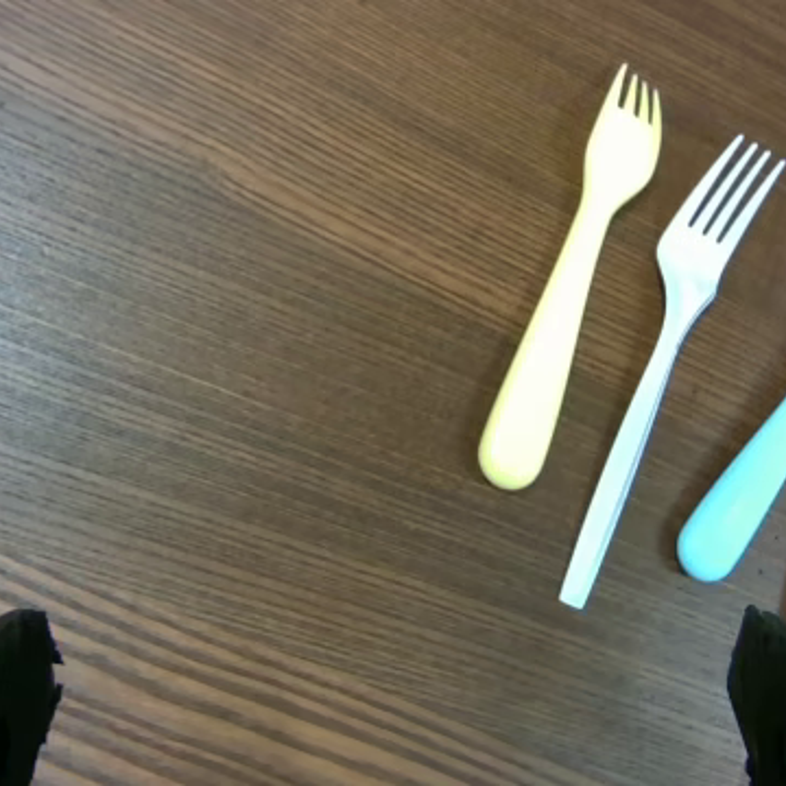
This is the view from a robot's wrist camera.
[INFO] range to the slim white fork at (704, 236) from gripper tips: 0.215 m
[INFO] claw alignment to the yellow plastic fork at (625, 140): 0.080 m right and 0.043 m up
